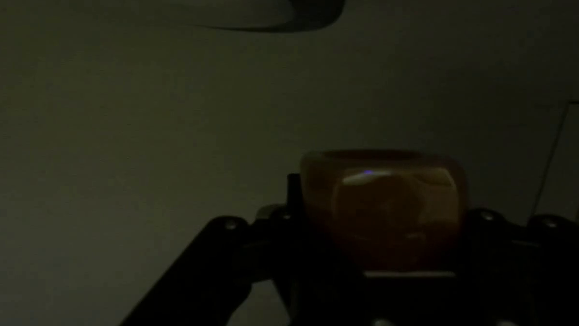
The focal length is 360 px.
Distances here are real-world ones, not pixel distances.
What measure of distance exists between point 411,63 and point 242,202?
0.215 meters

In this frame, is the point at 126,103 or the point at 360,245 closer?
the point at 360,245

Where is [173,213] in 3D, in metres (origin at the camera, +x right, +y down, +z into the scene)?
(-0.115, 0.050, 0.355)

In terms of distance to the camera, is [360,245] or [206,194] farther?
[206,194]

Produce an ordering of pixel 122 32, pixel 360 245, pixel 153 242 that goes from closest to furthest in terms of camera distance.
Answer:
pixel 360 245
pixel 122 32
pixel 153 242

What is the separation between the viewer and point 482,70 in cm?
35.0

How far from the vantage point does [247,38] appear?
0.320 m

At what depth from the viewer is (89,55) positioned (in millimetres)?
314

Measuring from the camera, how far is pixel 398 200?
12.1 cm

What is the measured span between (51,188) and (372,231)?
0.329 metres

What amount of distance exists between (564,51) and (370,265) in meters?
0.373

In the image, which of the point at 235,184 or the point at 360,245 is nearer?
the point at 360,245

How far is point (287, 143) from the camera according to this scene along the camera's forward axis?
0.351 metres

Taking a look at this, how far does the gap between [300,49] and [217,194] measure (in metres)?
0.162

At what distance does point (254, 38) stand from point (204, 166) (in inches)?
5.07

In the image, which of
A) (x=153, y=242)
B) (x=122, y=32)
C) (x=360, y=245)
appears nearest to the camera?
(x=360, y=245)

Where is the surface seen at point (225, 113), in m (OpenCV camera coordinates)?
(-0.060, -0.046, 0.335)

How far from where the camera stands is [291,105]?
342mm

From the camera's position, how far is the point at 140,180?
341 millimetres

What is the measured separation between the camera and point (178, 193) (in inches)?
13.76

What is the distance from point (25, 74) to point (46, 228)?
5.61 inches

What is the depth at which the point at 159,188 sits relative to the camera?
345 mm

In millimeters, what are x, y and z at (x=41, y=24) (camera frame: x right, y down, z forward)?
(-211, -119, 306)
